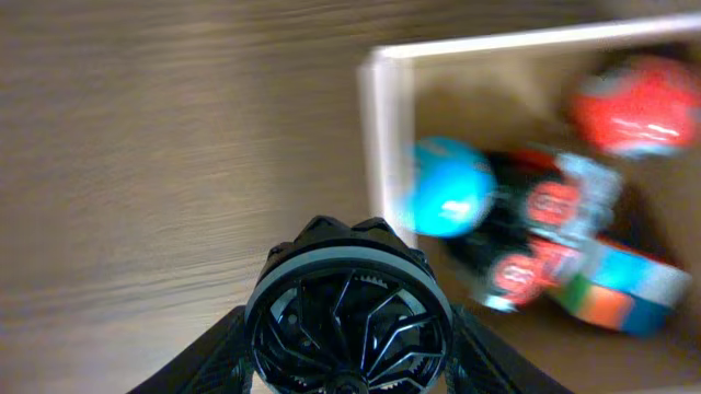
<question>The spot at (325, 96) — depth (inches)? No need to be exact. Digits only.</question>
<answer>9</answer>
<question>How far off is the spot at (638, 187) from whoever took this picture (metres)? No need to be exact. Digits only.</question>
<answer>0.24</answer>
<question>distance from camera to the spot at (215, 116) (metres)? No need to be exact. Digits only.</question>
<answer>0.23</answer>
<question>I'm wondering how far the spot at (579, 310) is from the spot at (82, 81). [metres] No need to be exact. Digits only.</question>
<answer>0.34</answer>
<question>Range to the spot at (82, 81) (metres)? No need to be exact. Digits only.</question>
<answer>0.22</answer>
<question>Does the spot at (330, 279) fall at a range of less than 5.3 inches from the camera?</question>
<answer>Yes.</answer>
